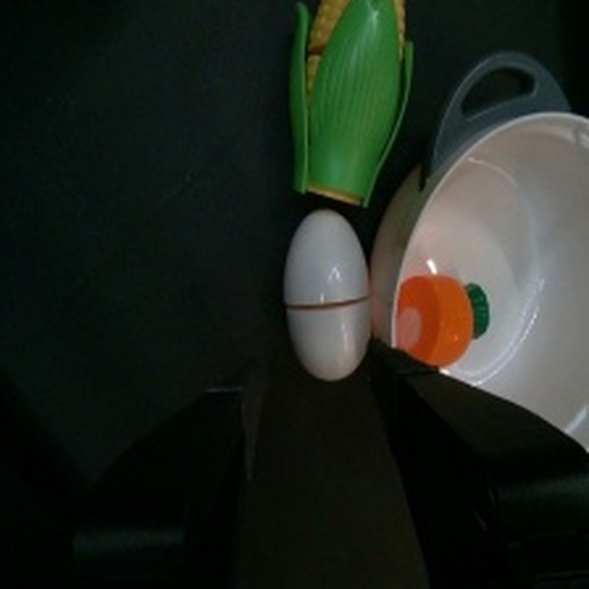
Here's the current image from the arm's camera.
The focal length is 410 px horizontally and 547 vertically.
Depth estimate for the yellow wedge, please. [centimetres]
can't see any yellow wedge
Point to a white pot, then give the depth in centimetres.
(537, 253), 19.8 cm
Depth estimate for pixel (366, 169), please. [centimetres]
approx. 16.0 cm
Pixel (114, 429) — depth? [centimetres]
approx. 20.2 cm
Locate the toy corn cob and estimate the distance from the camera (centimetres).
(353, 85), 14.6 cm
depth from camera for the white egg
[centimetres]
approx. 16.4 cm
